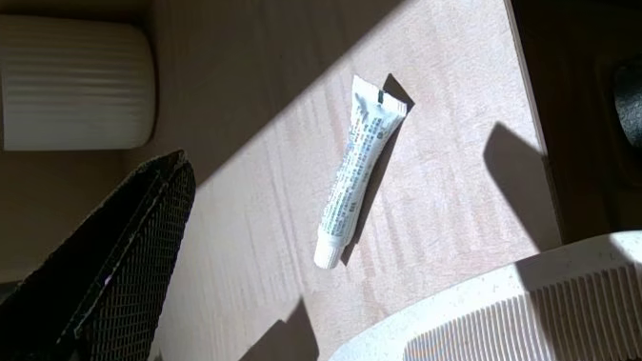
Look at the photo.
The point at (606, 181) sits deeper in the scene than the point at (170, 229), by four centimetres.
